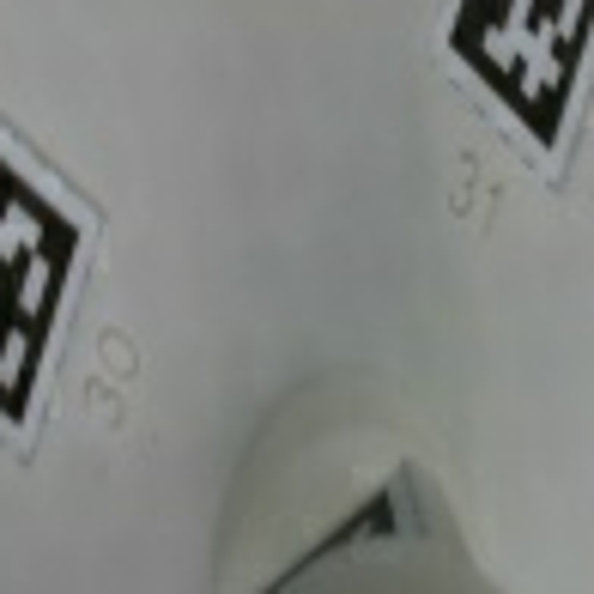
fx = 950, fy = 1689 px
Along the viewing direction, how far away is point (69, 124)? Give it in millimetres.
roughly 150 millimetres
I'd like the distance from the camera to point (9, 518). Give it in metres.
roughly 0.154 metres
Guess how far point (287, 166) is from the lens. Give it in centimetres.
roughly 15.2 centimetres
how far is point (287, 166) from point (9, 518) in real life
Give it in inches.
roughly 2.1 inches
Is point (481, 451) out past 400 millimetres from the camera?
nope
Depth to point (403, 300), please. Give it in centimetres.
roughly 15.5 centimetres
